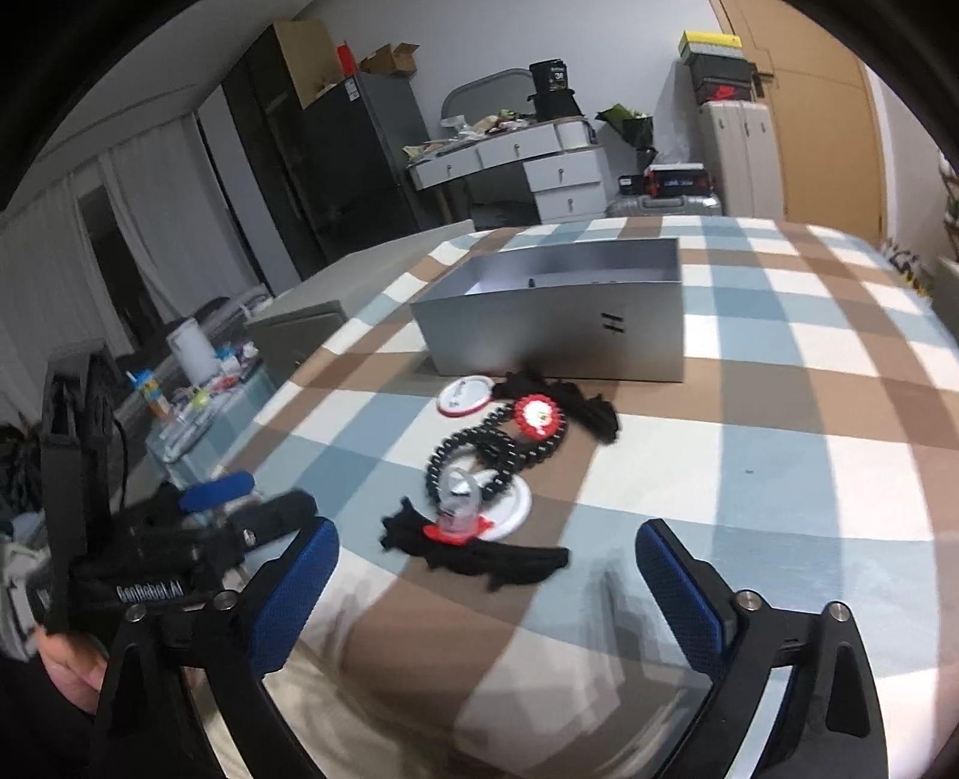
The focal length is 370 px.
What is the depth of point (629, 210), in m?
1.187
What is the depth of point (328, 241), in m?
2.194
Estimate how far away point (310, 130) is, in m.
1.534
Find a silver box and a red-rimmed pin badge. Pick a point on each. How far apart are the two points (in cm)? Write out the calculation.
Silver box: pixel (594, 309), depth ≈ 19.4 cm
Red-rimmed pin badge: pixel (534, 412), depth ≈ 18.1 cm
Offset across the image ≈ 6.8 cm
Depth offset = 19.4 - 18.1 = 1.3 cm
Total distance = sqrt(offset across the image^2 + depth offset^2) = sqrt(6.8^2 + 1.3^2) = 6.9 cm
